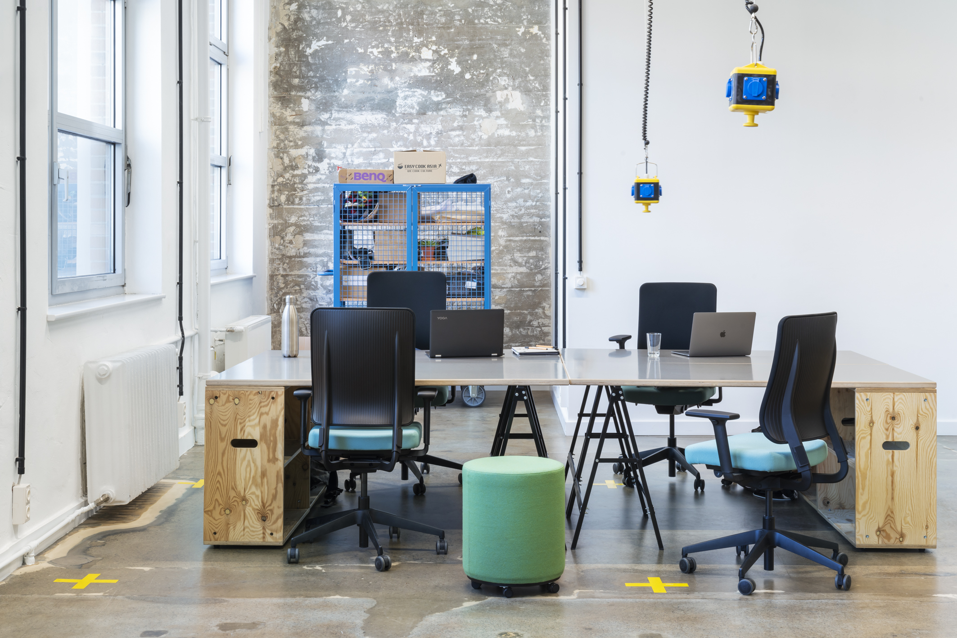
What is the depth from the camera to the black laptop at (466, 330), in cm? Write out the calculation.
Edge pixels: (429, 334), (503, 332)
Real span across the line of sight ≈ 37.6 cm
Span in the image = √((503 - 429)² + (334 - 332)²) = 74 px
Focal length ≈ 810 px
Distance from the camera = focal length × real span / span in the image = 810 × 37.6 / 74 = 411.6 cm
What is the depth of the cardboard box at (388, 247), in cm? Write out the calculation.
Edge pixels: (390, 230), (390, 263)
Real span across the line of sight ≈ 27.7 cm
Span in the image = 263 - 230 = 33 px
Distance from the camera = focal length × real span / span in the image = 810 × 27.7 / 33 = 679.9 cm
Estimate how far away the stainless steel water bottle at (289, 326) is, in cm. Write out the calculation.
Edge pixels: (290, 295), (290, 357)
Real span across the line of sight ≈ 31.5 cm
Span in the image = 357 - 295 = 62 px
Distance from the camera = focal length × real span / span in the image = 810 × 31.5 / 62 = 411.5 cm
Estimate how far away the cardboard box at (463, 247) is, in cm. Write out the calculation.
Edge pixels: (447, 248), (484, 248)
Real span across the line of sight ≈ 30.7 cm
Span in the image = 484 - 447 = 37 px
Distance from the camera = focal length × real span / span in the image = 810 × 30.7 / 37 = 672.1 cm
